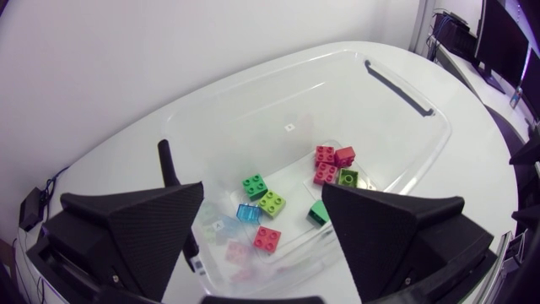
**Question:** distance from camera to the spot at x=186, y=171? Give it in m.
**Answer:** 0.168 meters

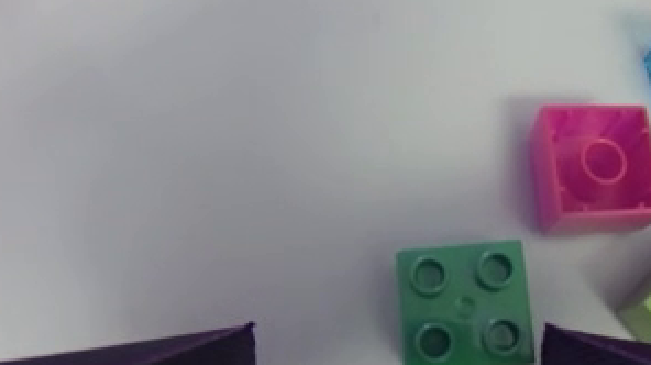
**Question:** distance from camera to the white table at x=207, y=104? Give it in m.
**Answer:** 0.171 meters

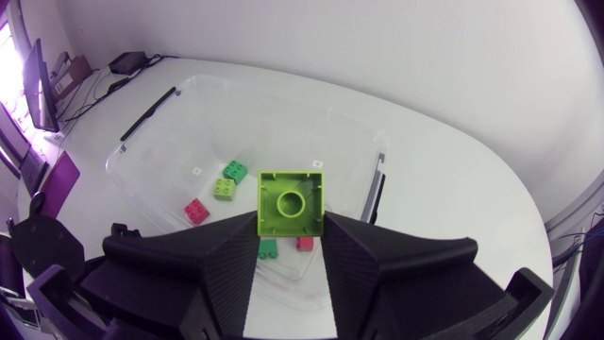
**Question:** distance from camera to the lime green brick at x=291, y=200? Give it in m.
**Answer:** 0.105 meters

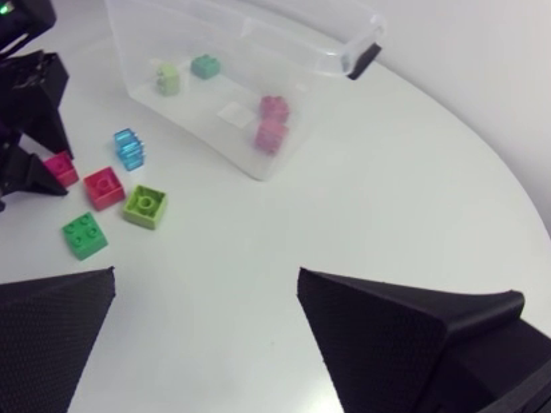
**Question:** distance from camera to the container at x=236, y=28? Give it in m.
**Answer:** 0.185 meters

